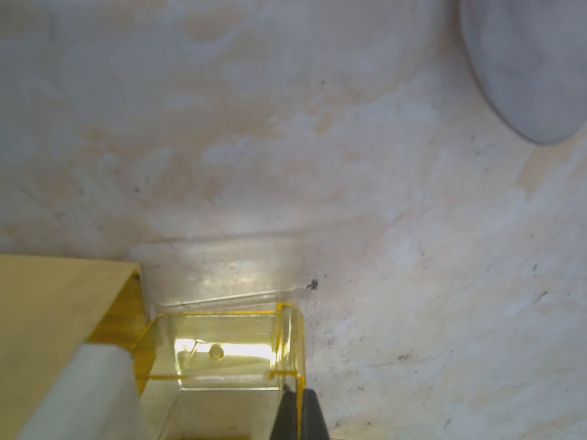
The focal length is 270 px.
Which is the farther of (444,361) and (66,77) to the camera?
(444,361)

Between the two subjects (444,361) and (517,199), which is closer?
(517,199)

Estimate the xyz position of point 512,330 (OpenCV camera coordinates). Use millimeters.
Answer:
(110, 52, 130)

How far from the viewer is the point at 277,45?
0.235ft

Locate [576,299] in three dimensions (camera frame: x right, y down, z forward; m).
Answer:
(0.136, 0.035, 0.123)

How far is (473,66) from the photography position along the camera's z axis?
3.02 inches

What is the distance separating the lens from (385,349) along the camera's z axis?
5.05 inches

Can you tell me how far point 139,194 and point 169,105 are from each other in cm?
2.8

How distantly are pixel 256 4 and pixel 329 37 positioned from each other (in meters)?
0.019

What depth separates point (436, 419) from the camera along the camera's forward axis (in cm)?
16.4

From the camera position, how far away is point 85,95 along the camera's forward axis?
0.073 m

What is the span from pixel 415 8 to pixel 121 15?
0.071 metres

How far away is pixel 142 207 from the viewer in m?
0.088

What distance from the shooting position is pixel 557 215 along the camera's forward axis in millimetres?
101

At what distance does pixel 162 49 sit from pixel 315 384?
14.3 centimetres

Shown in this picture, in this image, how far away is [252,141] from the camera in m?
0.081

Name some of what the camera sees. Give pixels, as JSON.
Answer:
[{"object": "clear yellow tray", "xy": [225, 350]}]
